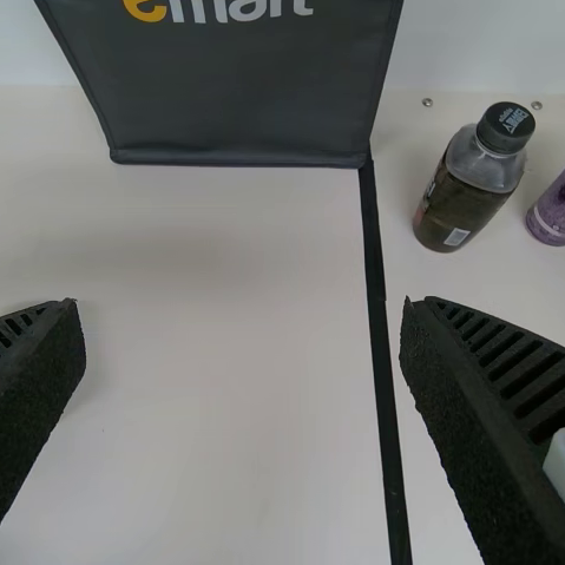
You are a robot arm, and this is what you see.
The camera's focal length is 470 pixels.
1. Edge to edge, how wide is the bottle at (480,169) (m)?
A gripper closing on the bottle at (480,169) needs an opening of about 0.064 m.
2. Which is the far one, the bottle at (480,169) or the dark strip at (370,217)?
For the bottle at (480,169) versus the dark strip at (370,217), the deeper object is the dark strip.
